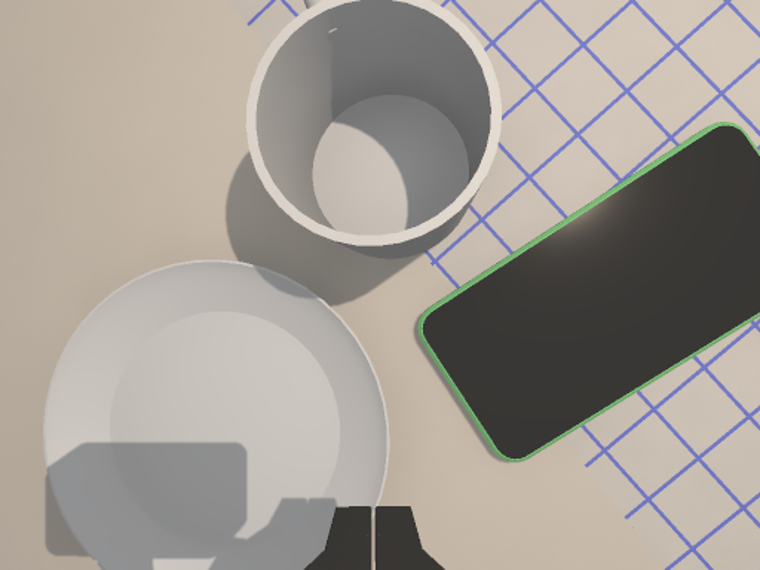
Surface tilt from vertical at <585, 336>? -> roughly 90°
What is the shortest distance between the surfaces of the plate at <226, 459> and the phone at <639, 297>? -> roughly 24 millimetres
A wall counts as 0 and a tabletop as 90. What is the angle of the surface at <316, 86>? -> roughly 0°
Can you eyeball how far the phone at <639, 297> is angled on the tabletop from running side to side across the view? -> roughly 33°
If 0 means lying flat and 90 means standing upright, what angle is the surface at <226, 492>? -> roughly 0°
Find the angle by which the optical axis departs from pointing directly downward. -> roughly 5°
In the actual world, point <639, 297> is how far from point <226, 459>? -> roughly 191 millimetres
